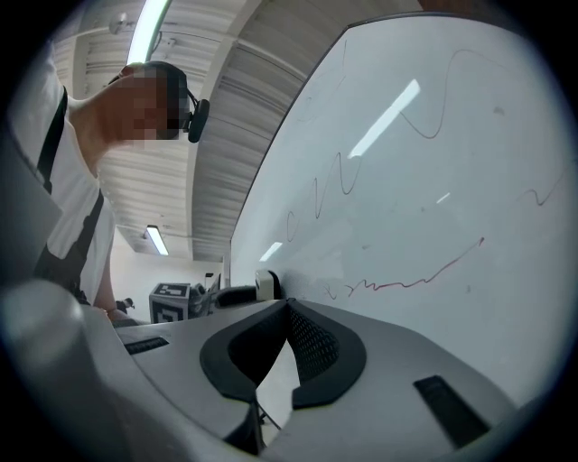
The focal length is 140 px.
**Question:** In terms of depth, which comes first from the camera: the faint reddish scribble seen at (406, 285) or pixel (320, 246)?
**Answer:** faint reddish scribble seen at (406, 285)

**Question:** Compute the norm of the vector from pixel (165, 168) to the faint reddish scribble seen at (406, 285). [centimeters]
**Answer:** 253.8

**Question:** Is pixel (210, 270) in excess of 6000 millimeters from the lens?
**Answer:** Nope

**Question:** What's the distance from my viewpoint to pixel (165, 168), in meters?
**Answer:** 1.499

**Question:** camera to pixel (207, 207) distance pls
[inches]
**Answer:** 92.1

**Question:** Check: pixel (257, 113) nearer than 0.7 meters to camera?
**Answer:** Nope

